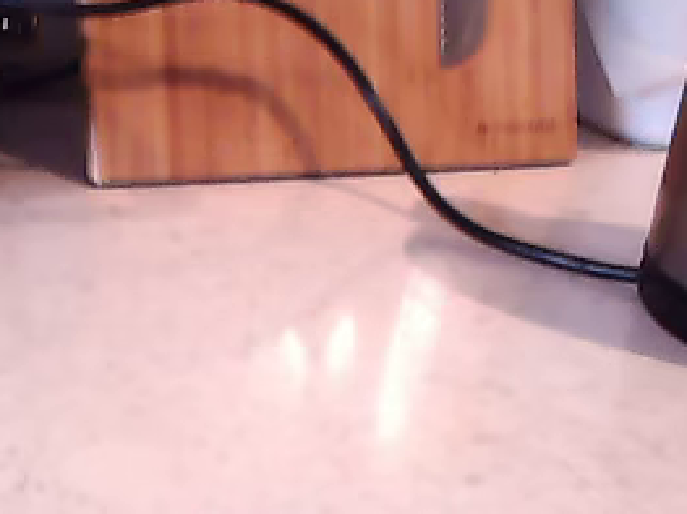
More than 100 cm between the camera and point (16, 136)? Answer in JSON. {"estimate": false}
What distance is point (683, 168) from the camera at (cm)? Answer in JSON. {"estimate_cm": 46.6}
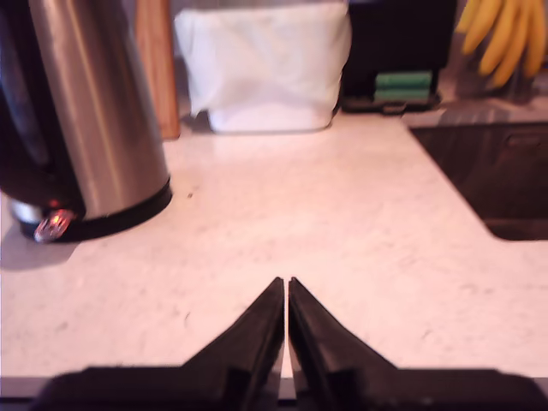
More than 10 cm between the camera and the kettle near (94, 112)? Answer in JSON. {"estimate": true}
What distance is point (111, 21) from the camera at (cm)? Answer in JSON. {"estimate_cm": 31.4}
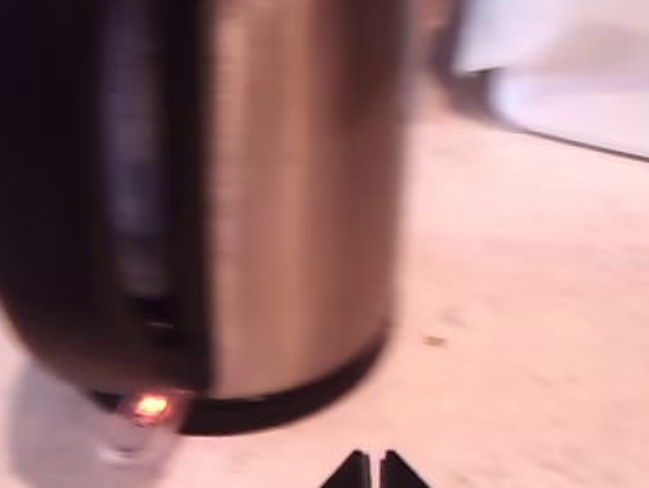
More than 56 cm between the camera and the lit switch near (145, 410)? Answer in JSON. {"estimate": false}
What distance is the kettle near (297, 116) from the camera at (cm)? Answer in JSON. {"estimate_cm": 25.3}
